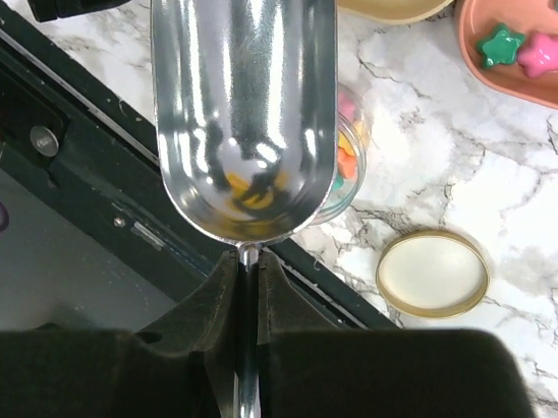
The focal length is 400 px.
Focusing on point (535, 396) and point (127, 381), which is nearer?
point (127, 381)

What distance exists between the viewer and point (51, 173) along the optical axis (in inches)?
15.22

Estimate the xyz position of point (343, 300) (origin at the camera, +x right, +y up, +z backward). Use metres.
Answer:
(0.060, -0.086, -0.376)

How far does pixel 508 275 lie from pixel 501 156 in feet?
0.34

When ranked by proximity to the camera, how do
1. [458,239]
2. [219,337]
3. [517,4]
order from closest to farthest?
[219,337] < [517,4] < [458,239]

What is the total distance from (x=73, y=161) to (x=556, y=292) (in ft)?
1.41

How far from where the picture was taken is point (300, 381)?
0.103 ft

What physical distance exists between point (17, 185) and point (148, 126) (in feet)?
0.61

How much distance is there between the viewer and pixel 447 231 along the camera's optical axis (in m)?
0.31

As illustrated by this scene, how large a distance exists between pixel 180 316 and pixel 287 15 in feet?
0.28

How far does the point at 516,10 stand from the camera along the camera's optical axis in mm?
224

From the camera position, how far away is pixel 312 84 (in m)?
0.12

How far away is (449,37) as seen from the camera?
24.4 cm

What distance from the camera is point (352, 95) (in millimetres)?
277

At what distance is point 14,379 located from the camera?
31mm

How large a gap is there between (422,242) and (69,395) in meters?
0.32

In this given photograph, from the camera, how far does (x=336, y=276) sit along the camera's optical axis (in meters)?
0.36

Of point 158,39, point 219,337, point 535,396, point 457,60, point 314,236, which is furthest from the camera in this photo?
point 535,396

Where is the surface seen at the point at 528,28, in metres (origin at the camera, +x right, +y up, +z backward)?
(0.141, 0.102, -0.227)

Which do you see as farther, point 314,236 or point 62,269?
point 62,269

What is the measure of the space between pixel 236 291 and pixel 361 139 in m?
0.20

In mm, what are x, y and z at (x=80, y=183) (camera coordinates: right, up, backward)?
(-193, 25, -383)

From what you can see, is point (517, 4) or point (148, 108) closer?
point (517, 4)
